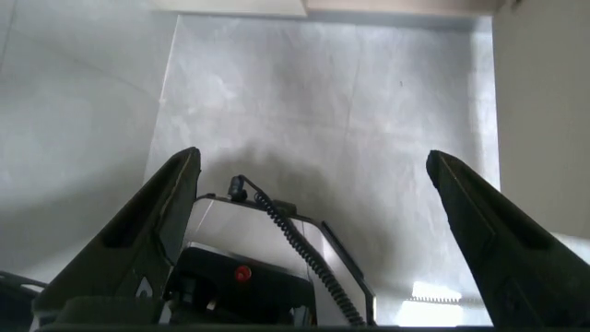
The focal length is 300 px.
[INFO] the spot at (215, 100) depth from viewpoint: 87 centimetres
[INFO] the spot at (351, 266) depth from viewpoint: 51 centimetres
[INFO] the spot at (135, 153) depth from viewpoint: 85 centimetres
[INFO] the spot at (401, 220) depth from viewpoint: 72 centimetres
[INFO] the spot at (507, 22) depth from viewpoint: 55 centimetres
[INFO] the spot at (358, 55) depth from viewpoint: 78 centimetres
